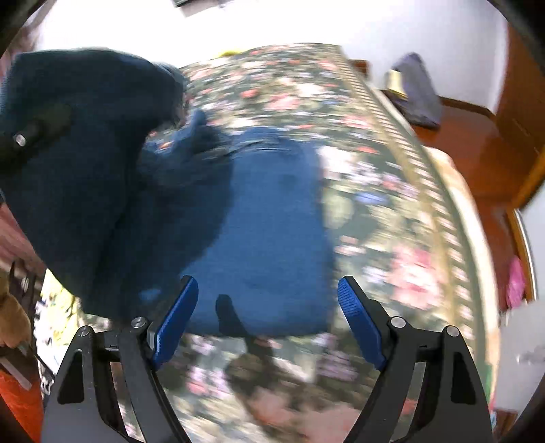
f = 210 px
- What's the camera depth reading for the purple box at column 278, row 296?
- No purple box in this image
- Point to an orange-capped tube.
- No orange-capped tube in view
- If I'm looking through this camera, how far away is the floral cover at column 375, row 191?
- 19.9 centimeters
